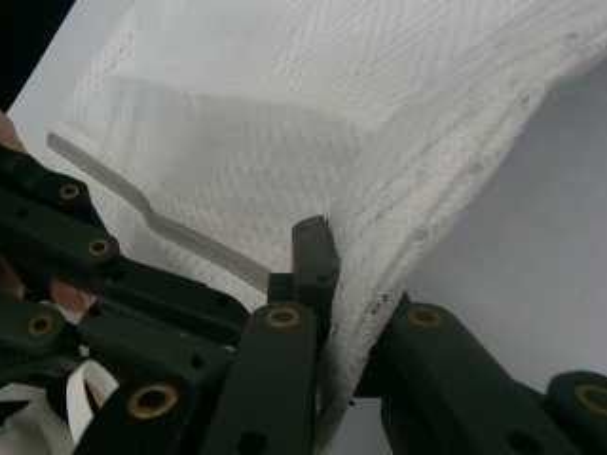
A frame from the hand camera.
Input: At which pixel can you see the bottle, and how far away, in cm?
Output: No bottle in view.
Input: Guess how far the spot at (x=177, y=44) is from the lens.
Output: Approx. 28 cm.
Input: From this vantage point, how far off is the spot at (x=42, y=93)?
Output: Approx. 39 cm.
